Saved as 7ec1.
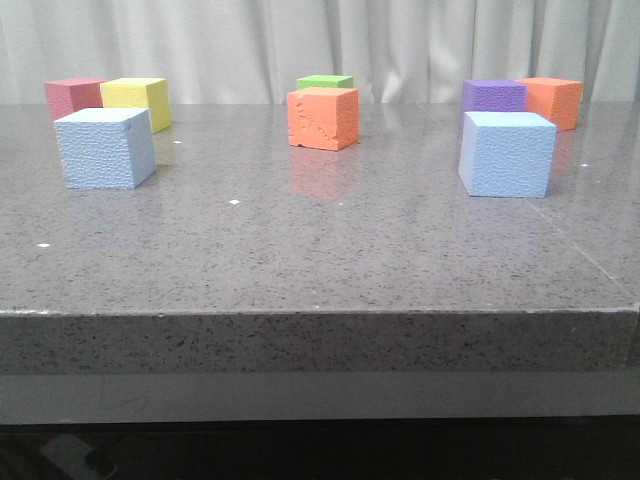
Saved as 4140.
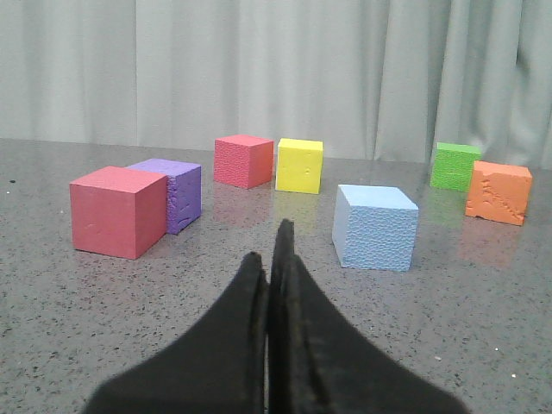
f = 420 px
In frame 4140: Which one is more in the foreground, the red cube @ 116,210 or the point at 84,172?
red cube @ 116,210
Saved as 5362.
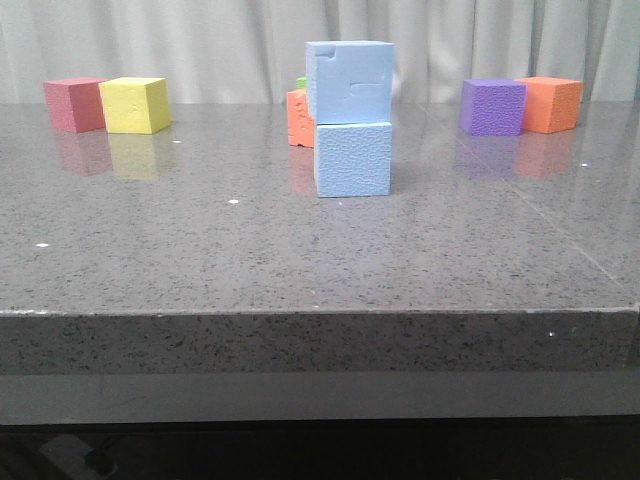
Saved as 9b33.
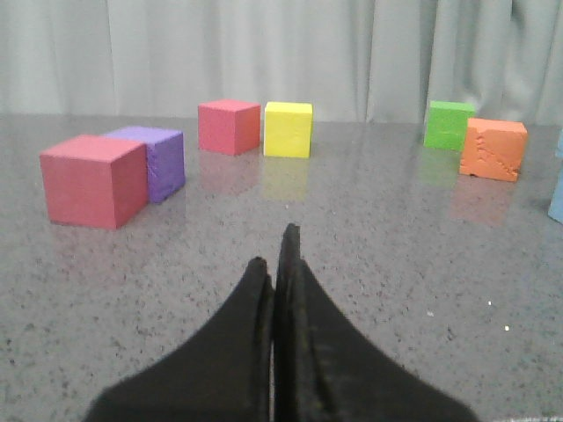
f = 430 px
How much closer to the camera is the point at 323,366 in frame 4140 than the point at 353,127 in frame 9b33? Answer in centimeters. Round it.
69
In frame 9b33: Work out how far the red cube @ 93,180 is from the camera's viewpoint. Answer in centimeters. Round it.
34
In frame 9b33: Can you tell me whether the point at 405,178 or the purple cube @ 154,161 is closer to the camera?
purple cube @ 154,161
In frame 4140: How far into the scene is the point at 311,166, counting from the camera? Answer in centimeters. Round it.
56
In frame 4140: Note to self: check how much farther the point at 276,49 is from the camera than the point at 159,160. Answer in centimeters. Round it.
29
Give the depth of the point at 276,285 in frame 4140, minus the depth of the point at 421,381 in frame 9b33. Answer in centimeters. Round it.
5
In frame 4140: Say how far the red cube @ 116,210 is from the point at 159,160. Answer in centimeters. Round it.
12
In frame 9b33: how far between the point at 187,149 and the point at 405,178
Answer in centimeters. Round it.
28
